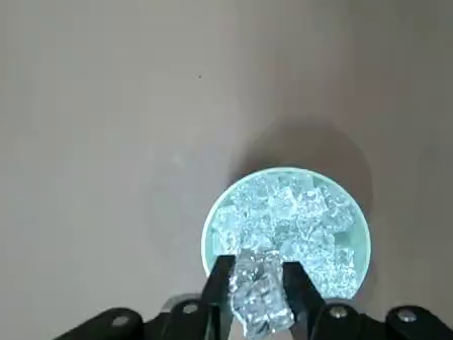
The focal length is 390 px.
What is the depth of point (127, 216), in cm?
36.2
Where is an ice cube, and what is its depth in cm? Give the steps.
Location: (256, 300)
Edge pixels: (249, 249), (267, 333)
Apparent size = sqrt((267 - 249)^2 + (333 - 249)^2) = 86 px
Physical size: about 3.0 cm
Depth = focal length * physical size / apparent size = 390 * 3.0 / 86 = 13.6 cm
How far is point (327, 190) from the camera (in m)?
0.311
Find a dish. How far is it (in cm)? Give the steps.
Location: (360, 228)
Edge pixels: (209, 212), (370, 245)
Apparent size = sqrt((370 - 209)^2 + (245 - 212)^2) = 164 px
Physical size: about 12.9 cm
Depth = focal length * physical size / apparent size = 390 * 12.9 / 164 = 30.7 cm
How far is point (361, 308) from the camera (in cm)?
37.7
